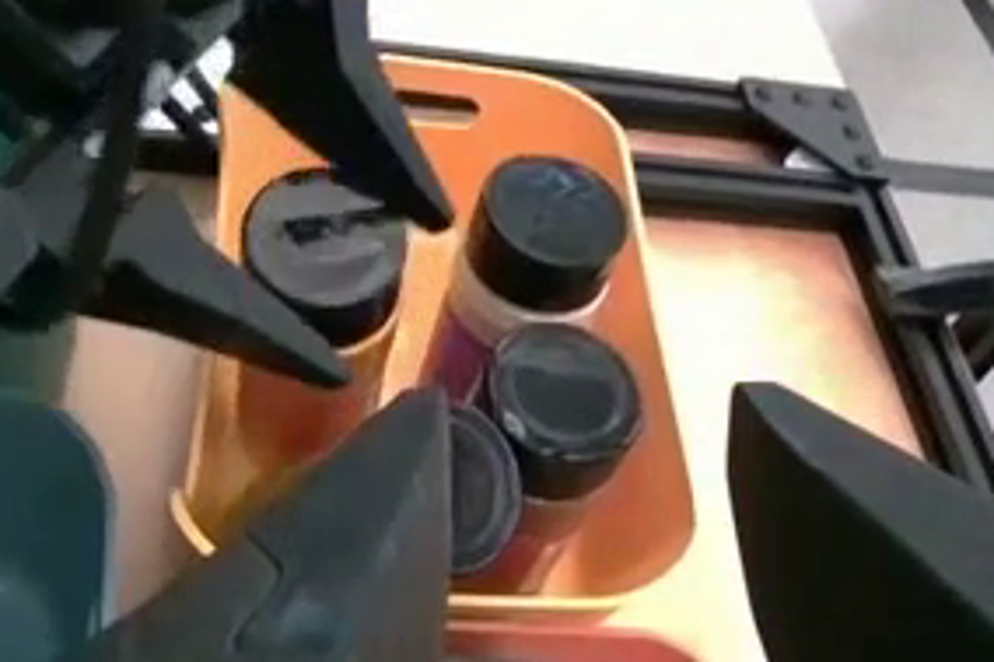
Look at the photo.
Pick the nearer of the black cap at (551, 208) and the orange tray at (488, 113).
The black cap is closest.
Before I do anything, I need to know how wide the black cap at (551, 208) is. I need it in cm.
Somewhere near 4.1 cm.
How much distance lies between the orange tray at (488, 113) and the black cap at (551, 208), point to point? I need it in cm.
Somewhere around 11.3 cm.
